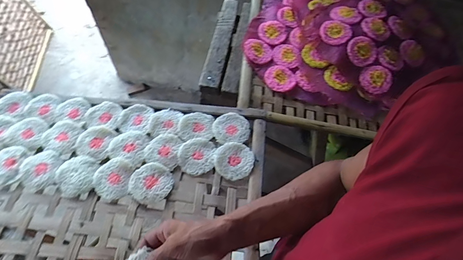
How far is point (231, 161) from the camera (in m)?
0.570
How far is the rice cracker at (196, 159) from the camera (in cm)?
57.6
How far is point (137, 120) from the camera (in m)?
0.615
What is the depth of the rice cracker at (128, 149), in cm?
58.0
